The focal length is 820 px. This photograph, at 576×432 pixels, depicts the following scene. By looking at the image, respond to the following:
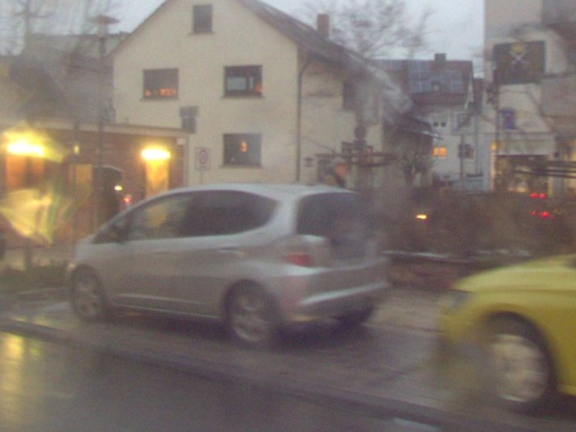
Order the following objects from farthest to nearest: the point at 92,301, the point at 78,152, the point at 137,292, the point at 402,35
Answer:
the point at 78,152, the point at 402,35, the point at 92,301, the point at 137,292

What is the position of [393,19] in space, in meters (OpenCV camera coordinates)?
(1.68, -3.01, 12.78)

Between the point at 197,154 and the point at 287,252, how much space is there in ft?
78.9

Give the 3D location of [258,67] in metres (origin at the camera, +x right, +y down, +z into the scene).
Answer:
(-1.14, -5.73, 32.43)

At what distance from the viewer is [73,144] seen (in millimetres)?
20373

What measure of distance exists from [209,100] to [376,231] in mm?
26238

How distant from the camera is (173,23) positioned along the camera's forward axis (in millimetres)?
34068

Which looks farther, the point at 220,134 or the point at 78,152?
the point at 220,134

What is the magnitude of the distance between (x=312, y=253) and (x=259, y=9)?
29035 mm

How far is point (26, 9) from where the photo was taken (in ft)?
36.7

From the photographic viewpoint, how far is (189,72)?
33.7 metres

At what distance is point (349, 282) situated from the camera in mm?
7726

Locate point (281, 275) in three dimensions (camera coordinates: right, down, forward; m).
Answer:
(-0.05, 0.50, 7.31)

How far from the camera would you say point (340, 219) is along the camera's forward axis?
8.53m

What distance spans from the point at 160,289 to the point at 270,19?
2793 centimetres

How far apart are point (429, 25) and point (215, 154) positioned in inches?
784

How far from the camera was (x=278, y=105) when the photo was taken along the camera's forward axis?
3208 centimetres

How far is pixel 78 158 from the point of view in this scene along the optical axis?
55.3 ft

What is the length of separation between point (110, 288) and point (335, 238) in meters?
2.81

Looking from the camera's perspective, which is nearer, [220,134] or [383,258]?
[383,258]

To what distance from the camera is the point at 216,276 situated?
778cm

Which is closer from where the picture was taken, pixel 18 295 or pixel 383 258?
pixel 383 258

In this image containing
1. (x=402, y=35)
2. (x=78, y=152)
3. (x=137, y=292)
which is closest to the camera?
(x=137, y=292)
